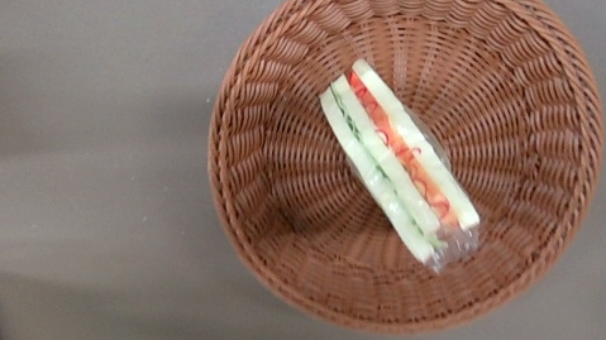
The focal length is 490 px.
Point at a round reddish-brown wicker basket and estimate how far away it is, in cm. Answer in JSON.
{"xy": [472, 52], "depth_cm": 37.6}
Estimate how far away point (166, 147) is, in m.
0.42
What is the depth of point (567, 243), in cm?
38.4
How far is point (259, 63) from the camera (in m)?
0.35
